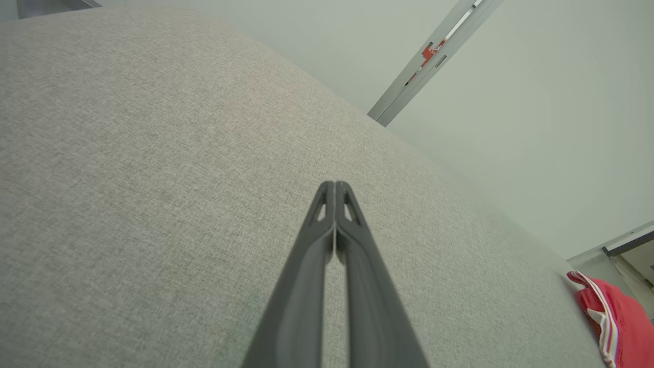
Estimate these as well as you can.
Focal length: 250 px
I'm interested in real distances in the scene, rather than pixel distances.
distance from the spot at x=270, y=32 to the spot at x=540, y=348: 0.813 m
the spot at x=434, y=269 camera depth: 0.252 m
the spot at x=270, y=32 distance from lens: 0.670 m
extra depth of the spot at x=567, y=76 over the spot at x=173, y=102: 0.383 m
